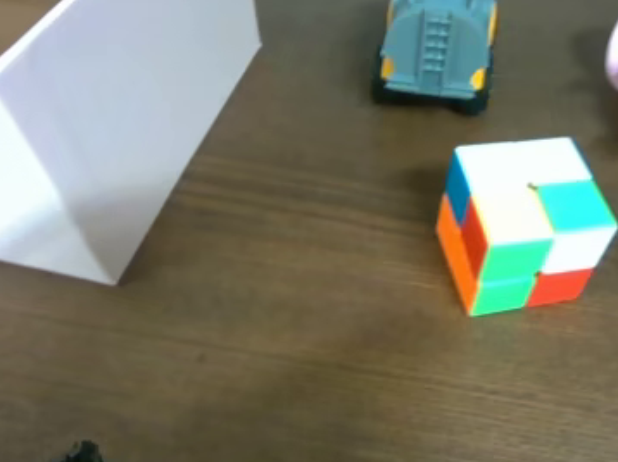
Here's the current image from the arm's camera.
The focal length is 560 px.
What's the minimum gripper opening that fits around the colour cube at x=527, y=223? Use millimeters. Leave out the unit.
70
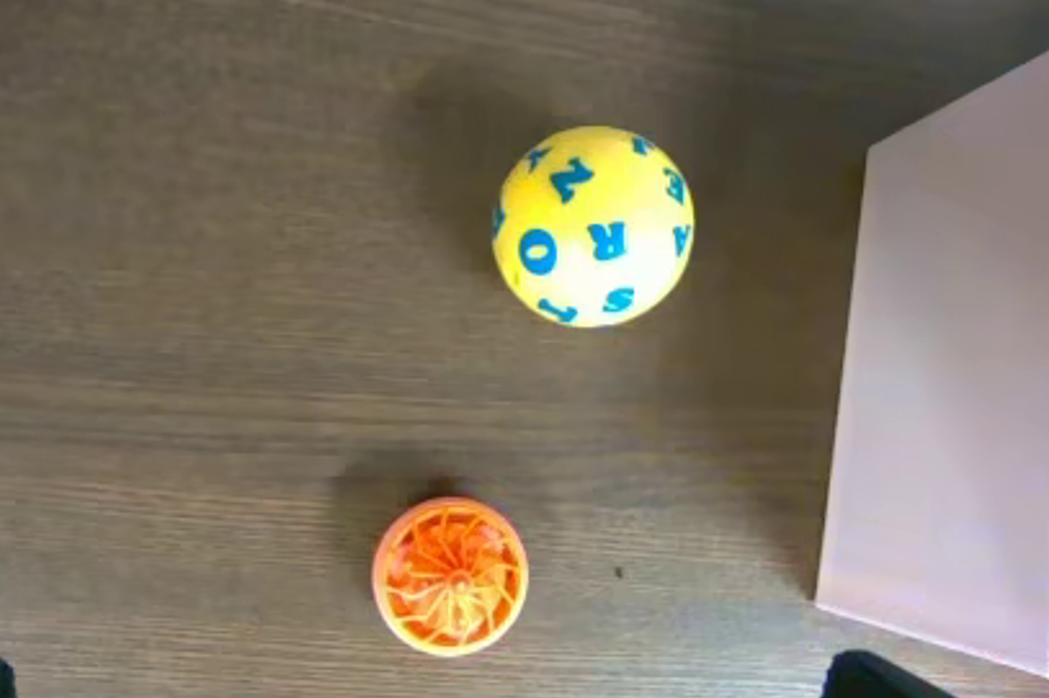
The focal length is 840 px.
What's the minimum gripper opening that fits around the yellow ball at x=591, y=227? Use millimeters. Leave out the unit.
62
